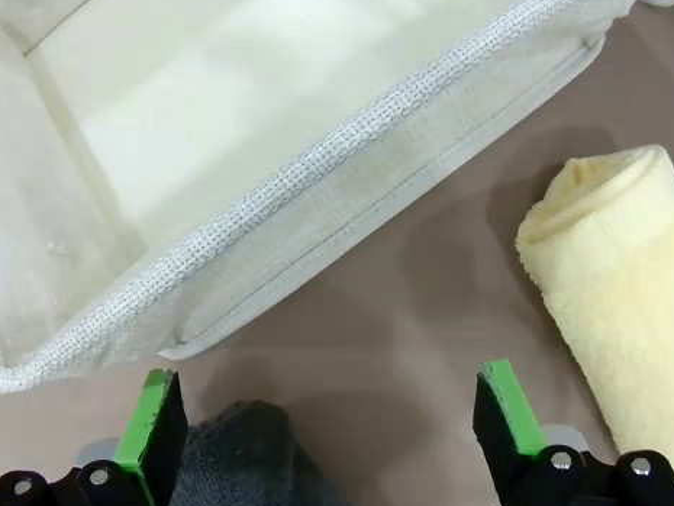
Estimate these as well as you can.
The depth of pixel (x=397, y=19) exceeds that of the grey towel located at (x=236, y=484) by 0.064 metres.
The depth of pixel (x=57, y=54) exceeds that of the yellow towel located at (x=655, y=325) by 0.093 metres.
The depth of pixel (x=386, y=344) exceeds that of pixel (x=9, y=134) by 0.048 metres.
